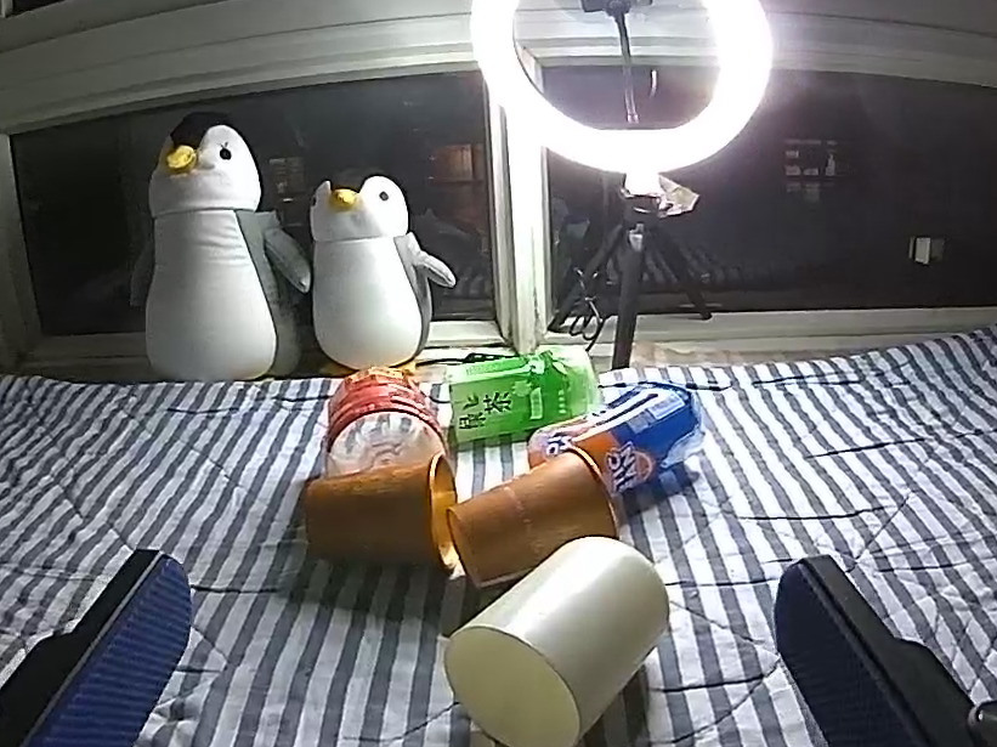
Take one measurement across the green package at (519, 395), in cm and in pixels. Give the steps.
Actual size ≈ 12.2 cm
Opposite edges: (452, 409), (595, 381)
Apparent size = √((595 - 452)² + (409 - 381)²) = 146 px
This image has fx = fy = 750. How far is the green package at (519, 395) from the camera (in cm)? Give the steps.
Depth = focal length · actual size / apparent size = 750 · 12.2 / 146 = 62.7 cm
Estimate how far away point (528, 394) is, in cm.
62.3
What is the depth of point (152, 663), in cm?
10.1
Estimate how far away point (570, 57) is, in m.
0.75
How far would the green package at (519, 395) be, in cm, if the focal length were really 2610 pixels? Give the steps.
Depth = focal length · actual size / apparent size = 2610 · 12.2 / 146 = 218.1 cm
